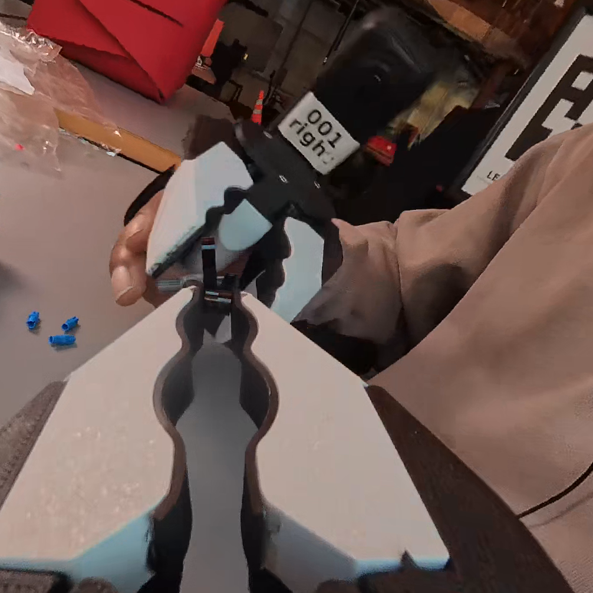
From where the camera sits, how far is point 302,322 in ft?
1.297

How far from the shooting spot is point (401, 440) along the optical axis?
86 millimetres

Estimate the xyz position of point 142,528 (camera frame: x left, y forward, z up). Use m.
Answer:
(0.022, 0.063, -0.033)

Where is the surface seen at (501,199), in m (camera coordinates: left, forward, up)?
(-0.145, 0.390, 0.068)

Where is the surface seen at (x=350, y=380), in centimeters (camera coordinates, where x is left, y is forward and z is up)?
(-1.0, 9.9, -1.8)

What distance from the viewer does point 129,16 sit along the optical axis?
879 mm

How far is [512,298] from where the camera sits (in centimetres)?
31.5

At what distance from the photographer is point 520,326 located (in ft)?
0.971

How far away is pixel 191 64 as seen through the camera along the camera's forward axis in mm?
1012

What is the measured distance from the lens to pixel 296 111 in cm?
27.6

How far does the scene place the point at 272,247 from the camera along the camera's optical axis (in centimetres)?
22.7

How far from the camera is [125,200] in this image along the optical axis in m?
0.507
